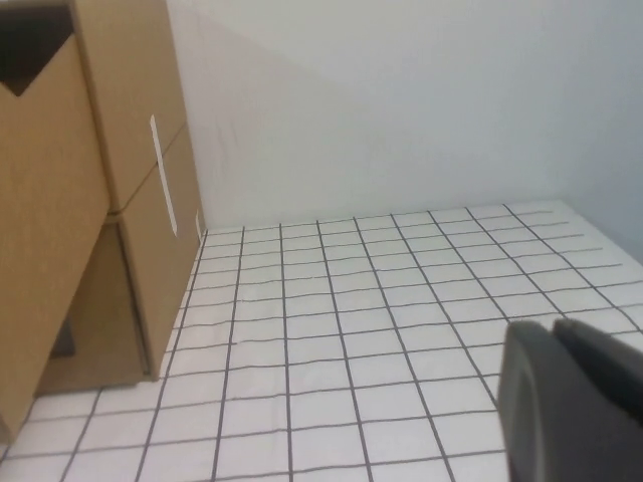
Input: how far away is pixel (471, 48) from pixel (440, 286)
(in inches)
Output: 11.6 in
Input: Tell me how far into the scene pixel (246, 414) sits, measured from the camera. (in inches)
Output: 17.0 in
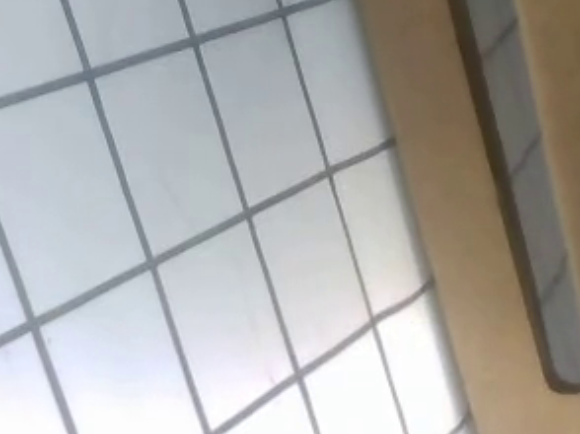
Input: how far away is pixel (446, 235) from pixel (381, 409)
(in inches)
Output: 2.3 in
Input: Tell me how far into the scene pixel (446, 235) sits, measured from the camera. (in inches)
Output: 14.9 in
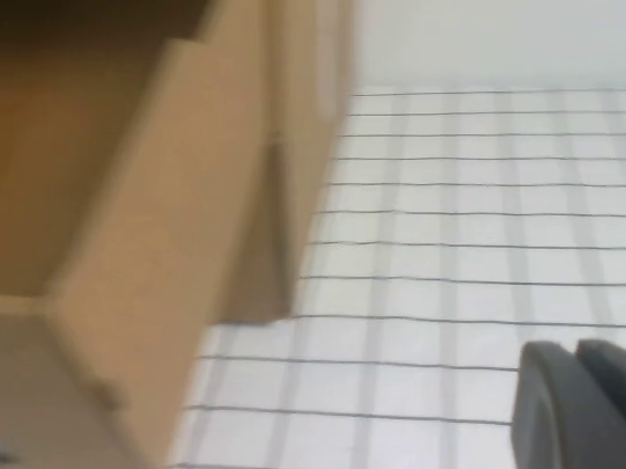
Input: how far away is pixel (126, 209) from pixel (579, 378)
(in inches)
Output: 6.2 in
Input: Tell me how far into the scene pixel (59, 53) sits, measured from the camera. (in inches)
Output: 17.1 in
